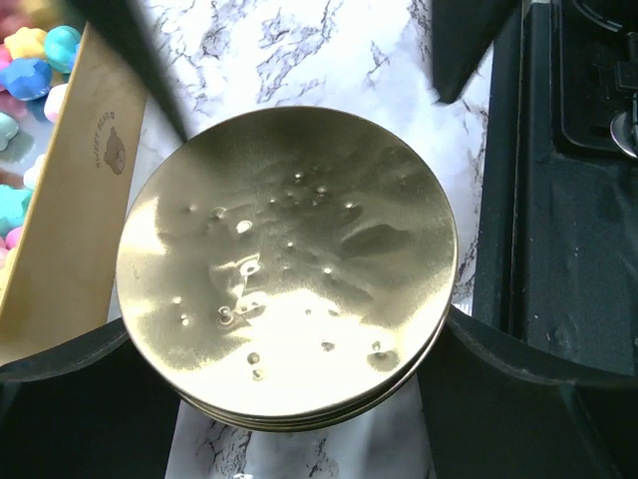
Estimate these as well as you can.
Checking the surface at column 105, row 120 against the round lid seen at column 289, row 269, the farther from the camera turns out to be the surface at column 105, row 120.
In this image, the depth of the surface at column 205, row 432 is roughly 0.138 m.
The camera's distance to the surface at column 600, row 142 comes out to 0.178 m.
From the surface at column 105, row 120 to the round lid seen at column 289, row 269 it is 0.128 m.
Along the camera's viewing axis, the surface at column 173, row 357 is 0.081 m out.
Looking through the camera, the surface at column 287, row 229 is about 0.092 m away.
In camera coordinates, the surface at column 296, row 101 has a depth of 0.202 m.
